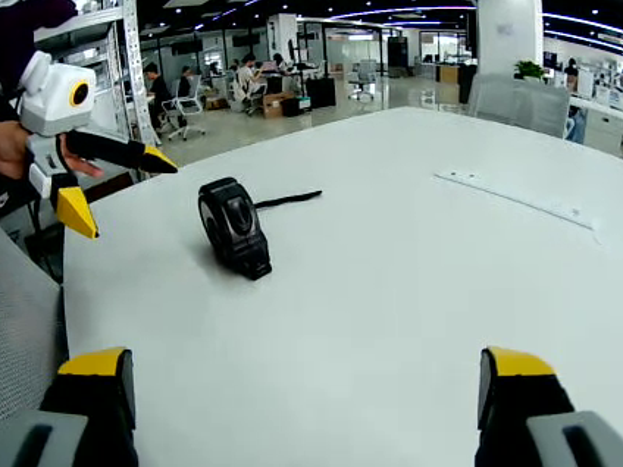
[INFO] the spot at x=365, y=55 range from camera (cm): 548.9
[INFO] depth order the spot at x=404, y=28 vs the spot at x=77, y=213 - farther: spot at x=404, y=28
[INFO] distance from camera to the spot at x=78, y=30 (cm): 64.3
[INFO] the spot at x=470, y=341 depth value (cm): 21.9
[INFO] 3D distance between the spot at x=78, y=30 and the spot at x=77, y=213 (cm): 99.9
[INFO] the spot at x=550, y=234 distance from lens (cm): 32.4
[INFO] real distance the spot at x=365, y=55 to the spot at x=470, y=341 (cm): 650.4
